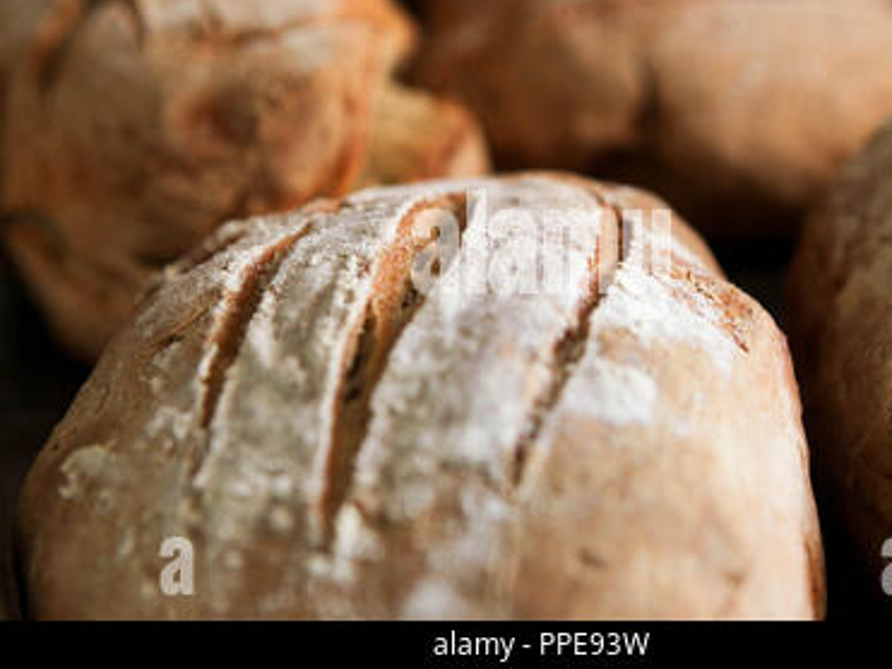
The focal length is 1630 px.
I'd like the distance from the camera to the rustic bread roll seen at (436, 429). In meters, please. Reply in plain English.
In this image, the depth of the rustic bread roll seen at (436, 429) is roughly 0.220 metres.
